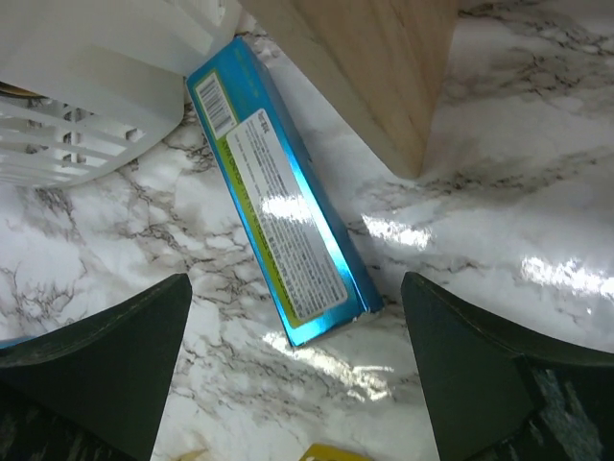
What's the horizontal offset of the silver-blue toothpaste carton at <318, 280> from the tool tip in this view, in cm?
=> Right 1.1 centimeters.
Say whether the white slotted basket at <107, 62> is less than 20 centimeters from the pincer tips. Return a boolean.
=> True
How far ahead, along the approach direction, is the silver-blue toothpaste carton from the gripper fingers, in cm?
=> ~2.3 centimeters.
